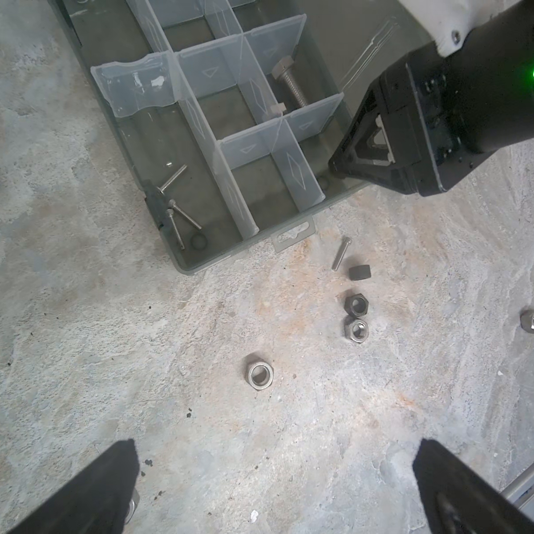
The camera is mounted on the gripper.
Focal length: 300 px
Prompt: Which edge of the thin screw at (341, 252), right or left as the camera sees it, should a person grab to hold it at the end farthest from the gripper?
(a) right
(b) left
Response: a

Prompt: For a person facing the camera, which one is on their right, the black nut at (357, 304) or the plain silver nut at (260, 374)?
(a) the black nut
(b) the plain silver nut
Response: b

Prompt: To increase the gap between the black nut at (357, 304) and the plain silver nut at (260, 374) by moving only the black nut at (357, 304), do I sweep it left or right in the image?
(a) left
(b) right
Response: b

